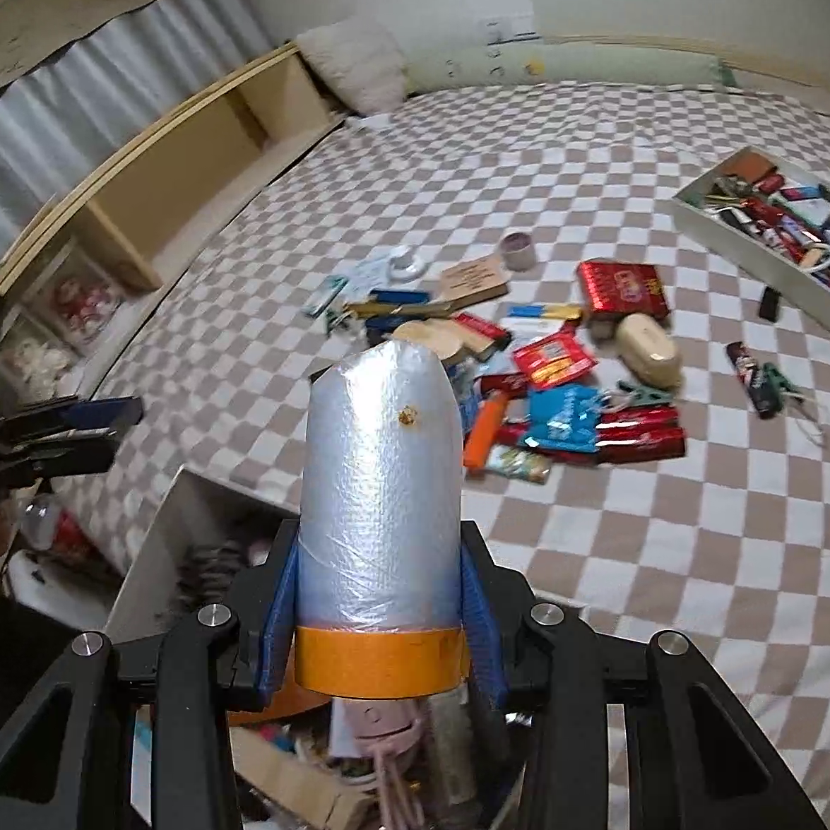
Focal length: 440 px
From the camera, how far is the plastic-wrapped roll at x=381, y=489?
9.6 cm

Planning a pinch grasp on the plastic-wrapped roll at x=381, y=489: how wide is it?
3.8 cm

